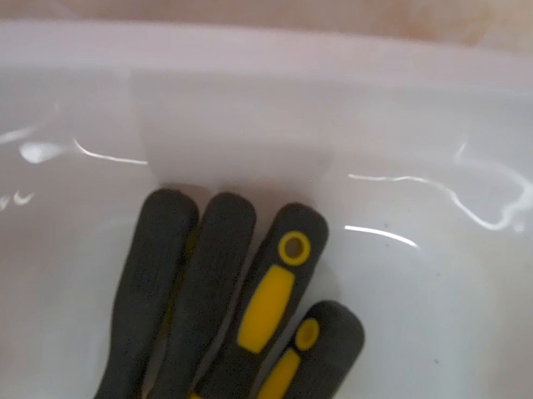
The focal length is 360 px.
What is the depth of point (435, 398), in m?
0.110
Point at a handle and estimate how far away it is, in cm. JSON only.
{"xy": [169, 214], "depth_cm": 9.4}
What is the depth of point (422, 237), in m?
0.104
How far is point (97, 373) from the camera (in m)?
0.109
